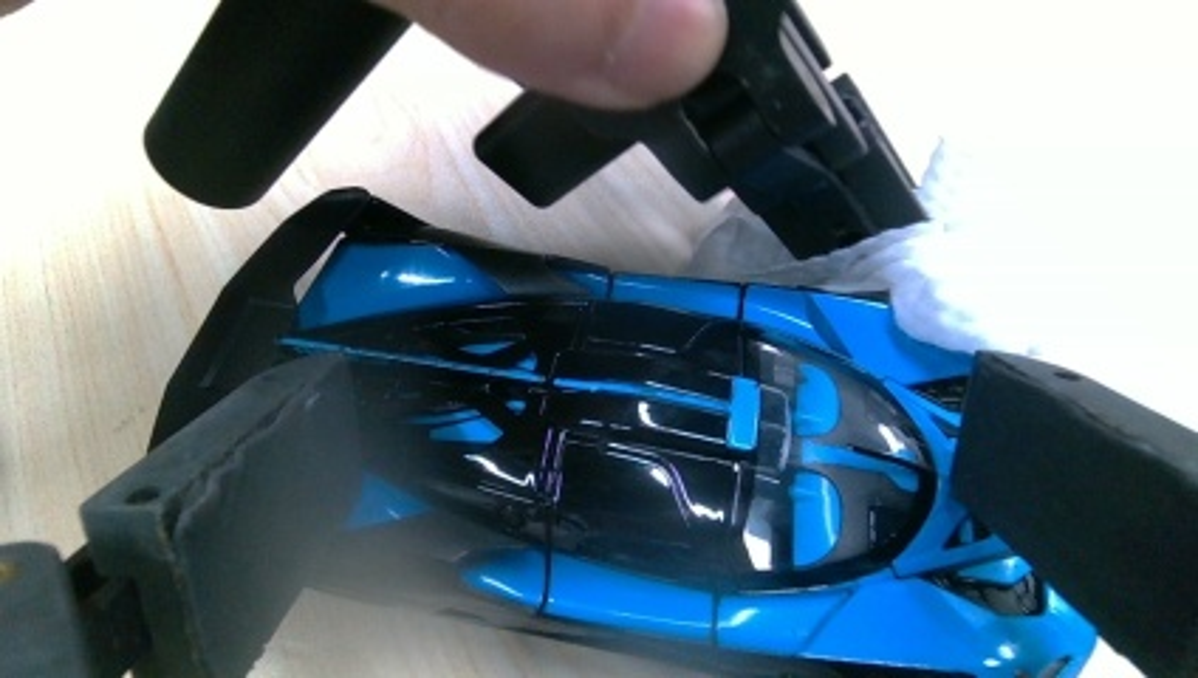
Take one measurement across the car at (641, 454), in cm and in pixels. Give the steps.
Physical span ≈ 6.3 cm
Opposite edges: (604, 636), (679, 277)
Span in pixels = √((679 - 604)² + (636 - 277)²) = 367 px
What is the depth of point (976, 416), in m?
0.080
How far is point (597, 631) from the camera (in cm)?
8.9
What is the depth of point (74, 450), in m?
0.128
